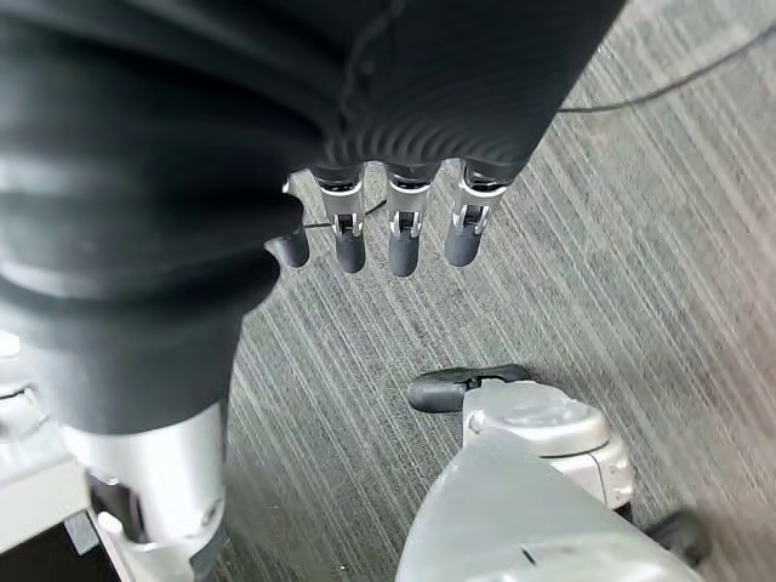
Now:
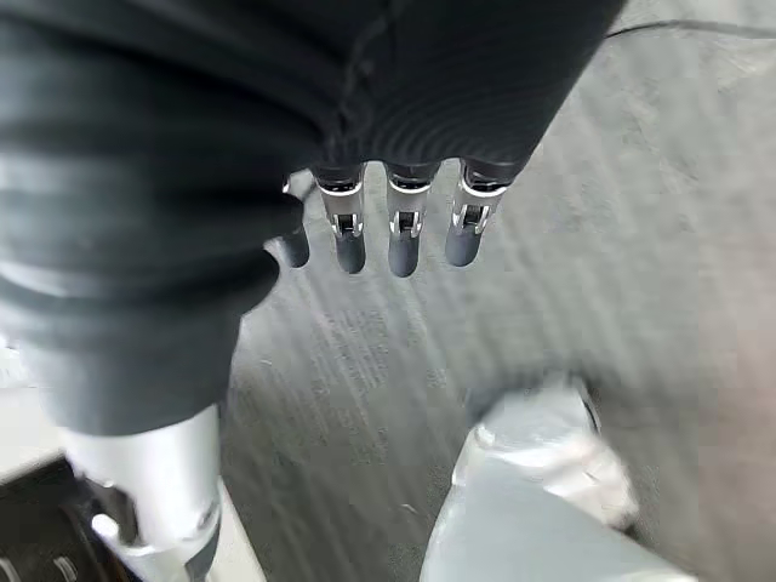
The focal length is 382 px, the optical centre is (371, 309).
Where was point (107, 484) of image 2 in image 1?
on the gripper
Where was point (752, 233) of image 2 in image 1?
[629, 280]
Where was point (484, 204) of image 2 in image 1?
on the gripper
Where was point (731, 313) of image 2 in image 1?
[624, 356]
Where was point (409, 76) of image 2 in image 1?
on the gripper
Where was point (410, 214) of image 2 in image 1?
on the gripper
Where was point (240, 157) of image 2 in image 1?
on the gripper
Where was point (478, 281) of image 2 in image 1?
[394, 342]
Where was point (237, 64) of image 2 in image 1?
on the gripper
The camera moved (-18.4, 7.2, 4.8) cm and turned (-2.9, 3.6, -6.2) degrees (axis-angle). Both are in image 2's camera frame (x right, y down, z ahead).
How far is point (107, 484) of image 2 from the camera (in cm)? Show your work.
In image 1: it moves with the camera, so can't triangulate
Depth ≈ 6.8 cm
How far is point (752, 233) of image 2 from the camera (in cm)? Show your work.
In image 1: (629, 280)
Lens distortion: small
Without the rotation = (629, 280) rotated by (2.9, -3.6, 6.2) degrees = (599, 288)
Shift in x = 599 − 752 = -153 px
Pixels from centre = 599 − 371 = 228 px
Depth = (focal length × move right − pixels from centre × move ahead) ÷ shift = (382 × (-18.4) − 228 × 4.8) ÷ (-153) = (-7028.8 − 1094.4) ÷ (-153) = -8123.2 ÷ (-153) = 53.1 cm
